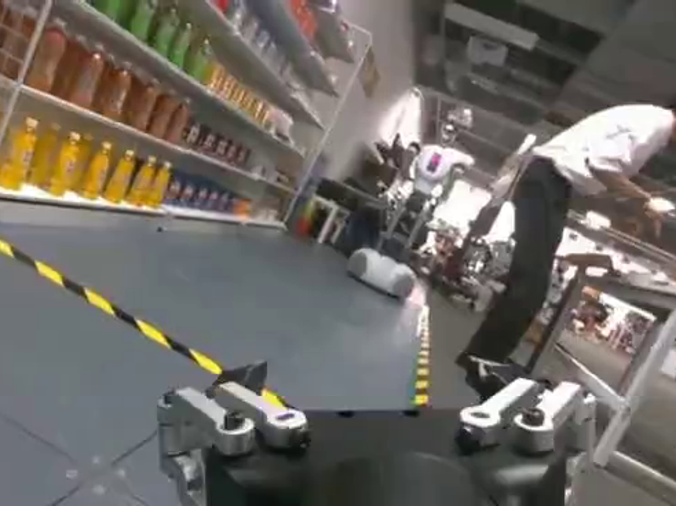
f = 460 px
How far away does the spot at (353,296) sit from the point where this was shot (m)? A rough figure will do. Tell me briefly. Close to 3.1 m.
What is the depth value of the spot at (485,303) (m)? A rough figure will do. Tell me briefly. Roughly 6.3 m.
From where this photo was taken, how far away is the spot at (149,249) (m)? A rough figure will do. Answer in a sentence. It's roughly 2.0 m from the lens.
